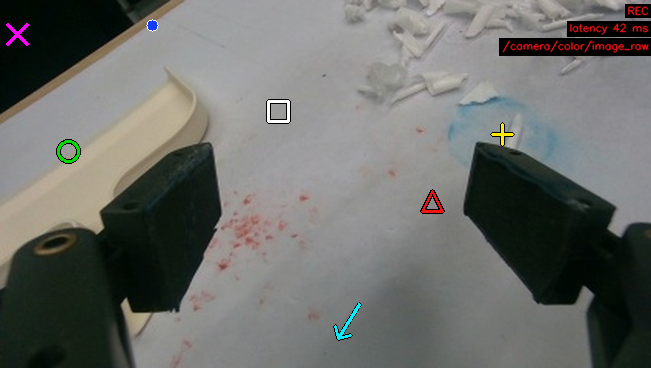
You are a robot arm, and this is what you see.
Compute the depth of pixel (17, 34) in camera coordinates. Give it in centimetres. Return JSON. {"value_cm": 127.8}
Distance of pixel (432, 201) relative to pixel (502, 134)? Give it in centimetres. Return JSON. {"value_cm": 4.9}
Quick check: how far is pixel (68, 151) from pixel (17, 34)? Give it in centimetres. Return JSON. {"value_cm": 151.2}
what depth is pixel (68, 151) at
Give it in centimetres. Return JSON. {"value_cm": 26.7}
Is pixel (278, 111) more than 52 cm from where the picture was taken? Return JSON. {"value": false}
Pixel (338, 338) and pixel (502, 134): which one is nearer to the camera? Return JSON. {"value": "pixel (338, 338)"}
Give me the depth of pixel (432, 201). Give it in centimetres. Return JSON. {"value_cm": 14.8}
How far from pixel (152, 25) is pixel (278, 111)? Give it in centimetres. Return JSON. {"value_cm": 26.3}
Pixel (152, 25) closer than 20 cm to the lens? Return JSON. {"value": false}
